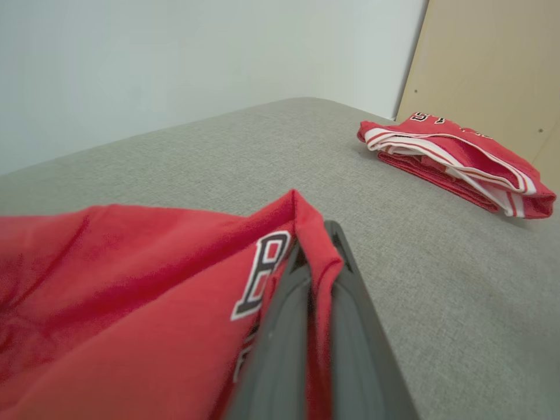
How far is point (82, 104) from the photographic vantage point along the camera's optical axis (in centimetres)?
40.4

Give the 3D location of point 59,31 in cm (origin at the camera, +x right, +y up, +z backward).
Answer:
(-26.1, 21.1, -35.0)

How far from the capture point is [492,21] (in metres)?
0.778

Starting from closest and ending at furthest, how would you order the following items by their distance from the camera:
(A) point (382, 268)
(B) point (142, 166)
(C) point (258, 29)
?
(A) point (382, 268), (B) point (142, 166), (C) point (258, 29)

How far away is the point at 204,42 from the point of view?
1.590 feet

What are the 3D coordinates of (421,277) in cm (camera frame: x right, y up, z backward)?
(9.7, -4.7, -18.7)

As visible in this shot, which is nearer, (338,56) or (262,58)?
(262,58)

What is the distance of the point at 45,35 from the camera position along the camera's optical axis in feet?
1.125

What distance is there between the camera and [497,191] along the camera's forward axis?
8.99 inches

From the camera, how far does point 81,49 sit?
1.228 feet

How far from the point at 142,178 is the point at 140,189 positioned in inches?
0.77

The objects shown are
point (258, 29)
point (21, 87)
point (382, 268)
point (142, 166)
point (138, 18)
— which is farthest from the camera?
point (258, 29)

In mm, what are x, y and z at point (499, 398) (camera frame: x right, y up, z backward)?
(107, -93, -126)

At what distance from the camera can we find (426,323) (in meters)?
0.159

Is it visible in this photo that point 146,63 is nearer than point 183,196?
No

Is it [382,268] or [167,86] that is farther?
[167,86]

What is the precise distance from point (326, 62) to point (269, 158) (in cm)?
56.1

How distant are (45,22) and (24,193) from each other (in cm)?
24.9

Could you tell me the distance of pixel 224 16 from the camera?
0.488 metres

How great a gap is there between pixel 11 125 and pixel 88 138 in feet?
0.277

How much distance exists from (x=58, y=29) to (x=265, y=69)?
1.165 feet

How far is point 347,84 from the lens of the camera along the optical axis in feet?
2.800

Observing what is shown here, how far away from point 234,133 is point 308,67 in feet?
1.450
